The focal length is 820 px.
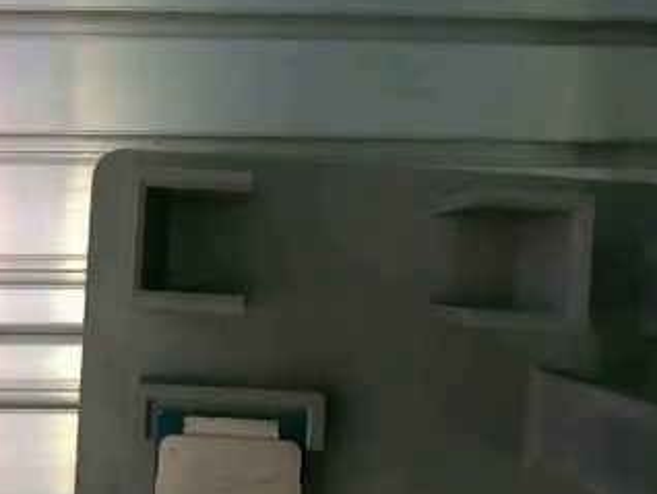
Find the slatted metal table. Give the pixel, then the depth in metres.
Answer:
(277, 67), 0.264 metres

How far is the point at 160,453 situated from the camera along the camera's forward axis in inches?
9.32

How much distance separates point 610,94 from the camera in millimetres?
281

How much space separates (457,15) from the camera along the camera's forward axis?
27.4cm

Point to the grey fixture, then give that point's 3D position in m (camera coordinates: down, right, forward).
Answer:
(422, 439), at (0.061, 0.029, 0.264)

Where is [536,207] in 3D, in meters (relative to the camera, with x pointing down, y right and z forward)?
(-0.011, 0.056, 0.234)

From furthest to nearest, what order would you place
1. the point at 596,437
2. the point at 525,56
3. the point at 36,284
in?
the point at 525,56 > the point at 36,284 > the point at 596,437

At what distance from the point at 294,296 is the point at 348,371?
29 mm

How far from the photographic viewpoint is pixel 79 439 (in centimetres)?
24.7

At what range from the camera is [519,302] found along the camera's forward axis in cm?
26.4

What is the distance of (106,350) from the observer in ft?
0.814

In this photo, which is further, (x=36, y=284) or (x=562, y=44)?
(x=562, y=44)

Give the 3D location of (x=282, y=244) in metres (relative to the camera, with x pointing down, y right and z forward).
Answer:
(-0.001, -0.015, 0.257)

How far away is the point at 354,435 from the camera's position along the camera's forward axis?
261 mm

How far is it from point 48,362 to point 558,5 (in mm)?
201

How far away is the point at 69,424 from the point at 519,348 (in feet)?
0.476

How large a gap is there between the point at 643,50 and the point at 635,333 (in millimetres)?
92

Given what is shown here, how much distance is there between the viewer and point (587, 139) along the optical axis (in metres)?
0.280

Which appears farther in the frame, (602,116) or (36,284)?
(602,116)
